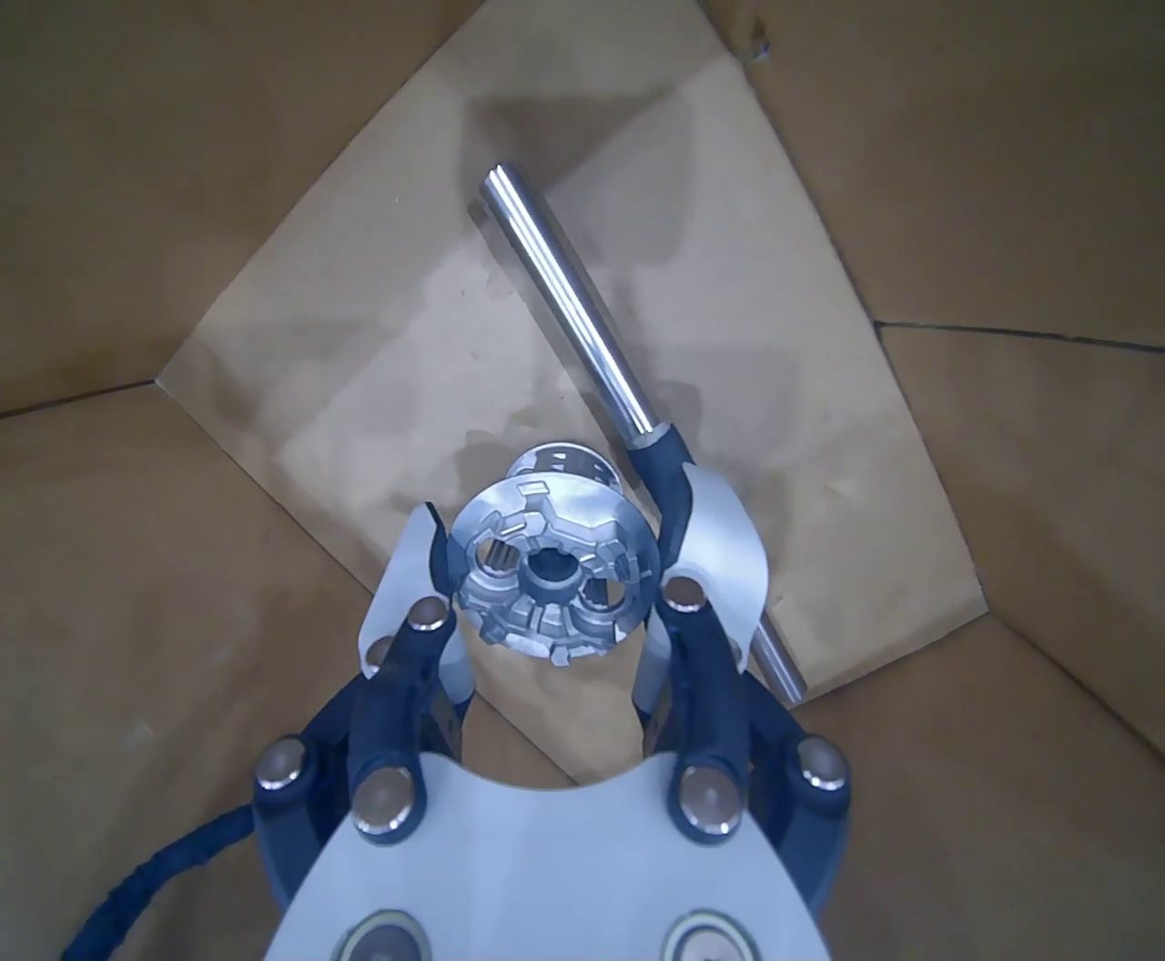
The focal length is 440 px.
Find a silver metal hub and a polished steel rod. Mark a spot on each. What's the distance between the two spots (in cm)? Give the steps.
Silver metal hub: pixel (555, 565), depth ≈ 12.3 cm
Polished steel rod: pixel (564, 300), depth ≈ 13.1 cm
Offset across the image ≈ 7.8 cm
Depth offset = 13.1 − 12.3 = 0.8 cm
Distance = √(offset across the image² + depth offset²) = √(7.8² + 0.8²) = 7.8 cm
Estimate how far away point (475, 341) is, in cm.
14.8
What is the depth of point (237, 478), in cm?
16.6
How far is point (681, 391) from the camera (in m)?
0.152
